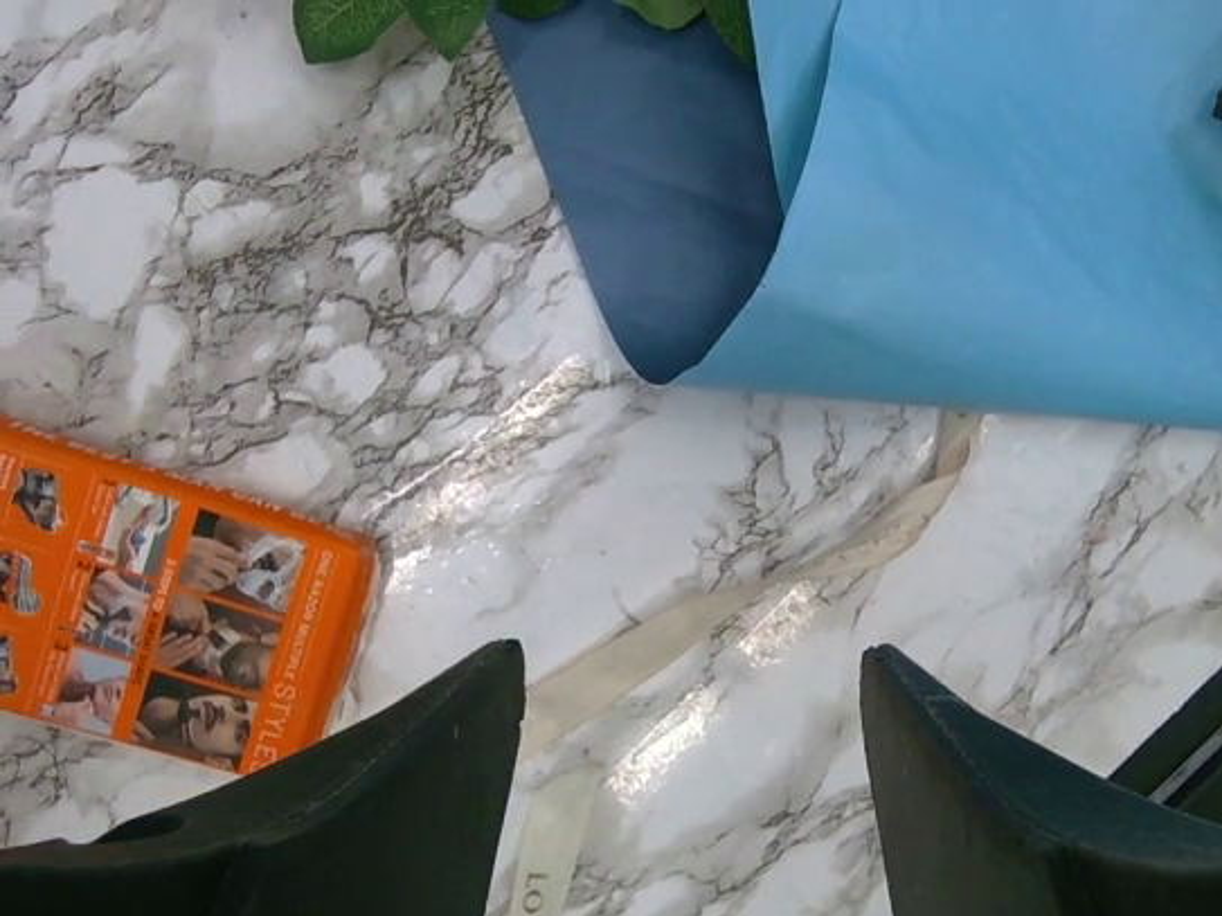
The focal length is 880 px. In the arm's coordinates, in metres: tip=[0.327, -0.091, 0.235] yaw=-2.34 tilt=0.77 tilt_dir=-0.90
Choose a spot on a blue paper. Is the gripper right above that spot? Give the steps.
Blue paper: pixel (1031, 230)
Spot straight below the gripper: (647, 537)
Gap right in the picture ≈ 0.133 m
Gap up in the picture ≈ 0.111 m
Picture right, in the arm's axes = (cos(yaw), sin(yaw)) = (cos(-2.34), sin(-2.34)) = (-0.696, -0.718)
Picture up, in the arm's axes = (-sin(yaw), cos(yaw)) = (0.718, -0.696)
Move = gap right × picture right + gap up × picture up = 0.133 × (-0.696, -0.718) + 0.111 × (0.718, -0.696) = (-0.013, -0.173) m
Target = tip + move = (0.327, -0.091) + (-0.013, -0.173) = (0.314, -0.264) m
Length of the move = √((-0.013)² + (-0.173)²) = 0.173 m
Lined up (within 0.02 m)? 0.173 ≥ 0.02, so no
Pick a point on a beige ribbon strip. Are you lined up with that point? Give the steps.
Beige ribbon strip: pixel (577, 692)
Spot straight below the gripper: (647, 537)
Gap right in the picture ≈ -0.030 m
Gap up in the picture ≈ -0.064 m
Picture right, in the arm's axes = (cos(yaw), sin(yaw)) = (cos(-2.34), sin(-2.34)) = (-0.696, -0.718)
Picture up, in the arm's axes = (-sin(yaw), cos(yaw)) = (0.718, -0.696)
Move = gap right × picture right + gap up × picture up = -0.030 × (-0.696, -0.718) + (-0.064) × (0.718, -0.696) = (-0.025, 0.066) m
Target = tip + move = (0.327, -0.091) + (-0.025, 0.066) = (0.302, -0.025) m
Length of the move = √((-0.025)² + 0.066²) = 0.071 m
Lined up (within 0.02 m)? 0.071 ≥ 0.02, so no
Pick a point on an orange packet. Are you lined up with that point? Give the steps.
Orange packet: pixel (183, 617)
Spot straight below the gripper: (647, 537)
Gap right in the picture ≈ -0.172 m
Gap up in the picture ≈ -0.023 m
Picture right, in the arm's axes = (cos(yaw), sin(yaw)) = (cos(-2.34), sin(-2.34)) = (-0.696, -0.718)
Picture up, in the arm's axes = (-sin(yaw), cos(yaw)) = (0.718, -0.696)
Move = gap right × picture right + gap up × picture up = -0.172 × (-0.696, -0.718) + (-0.023) × (0.718, -0.696) = (0.103, 0.140) m
Target = tip + move = (0.327, -0.091) + (0.103, 0.140) = (0.430, 0.049) m
Length of the move = √(0.103² + 0.140²) = 0.174 m
Lined up (within 0.02 m)? 0.174 ≥ 0.02, so no
